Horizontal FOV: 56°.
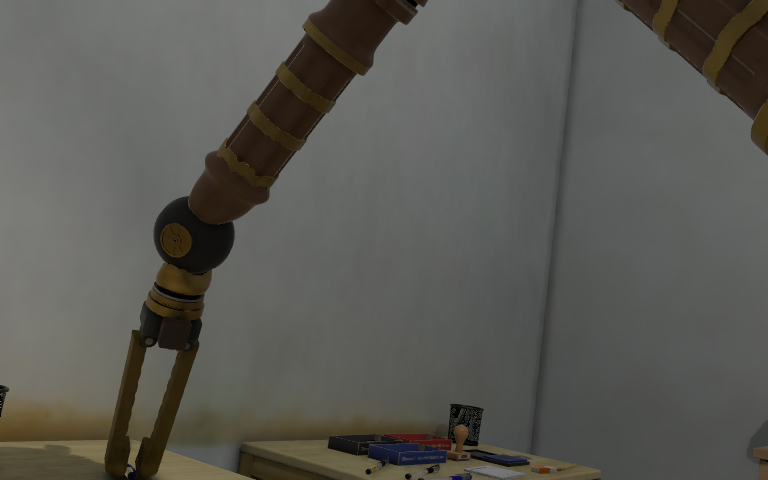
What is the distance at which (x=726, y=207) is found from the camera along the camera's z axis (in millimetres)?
2248

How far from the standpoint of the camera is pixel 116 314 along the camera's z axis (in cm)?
121.2

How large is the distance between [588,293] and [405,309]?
0.873 metres

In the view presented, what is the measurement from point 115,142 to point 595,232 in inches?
69.04

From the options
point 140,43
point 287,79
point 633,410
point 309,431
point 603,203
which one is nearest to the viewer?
point 287,79

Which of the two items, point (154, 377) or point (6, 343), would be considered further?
point (154, 377)

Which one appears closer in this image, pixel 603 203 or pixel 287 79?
pixel 287 79

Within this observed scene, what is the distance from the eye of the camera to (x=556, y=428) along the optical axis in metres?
2.432

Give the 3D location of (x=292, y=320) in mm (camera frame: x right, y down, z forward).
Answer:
(-197, 173, 1544)

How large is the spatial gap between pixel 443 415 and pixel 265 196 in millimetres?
1343

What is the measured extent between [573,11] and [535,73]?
1.388 feet

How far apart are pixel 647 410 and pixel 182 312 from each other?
1825 mm

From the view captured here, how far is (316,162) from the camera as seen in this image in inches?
62.74

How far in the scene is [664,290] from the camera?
2310 mm

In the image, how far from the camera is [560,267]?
100.01 inches

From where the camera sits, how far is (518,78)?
234.8 cm

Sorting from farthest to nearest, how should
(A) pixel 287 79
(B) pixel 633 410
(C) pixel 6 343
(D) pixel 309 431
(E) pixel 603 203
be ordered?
1. (E) pixel 603 203
2. (B) pixel 633 410
3. (D) pixel 309 431
4. (C) pixel 6 343
5. (A) pixel 287 79

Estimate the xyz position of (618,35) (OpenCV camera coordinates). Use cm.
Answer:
(84.6, -73.8, 258.6)

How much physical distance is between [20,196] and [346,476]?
0.704 m

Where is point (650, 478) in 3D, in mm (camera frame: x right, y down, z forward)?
(826, 739, 2222)

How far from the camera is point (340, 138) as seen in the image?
165.6 centimetres

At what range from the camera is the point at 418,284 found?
6.290 feet

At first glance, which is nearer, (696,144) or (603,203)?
(696,144)
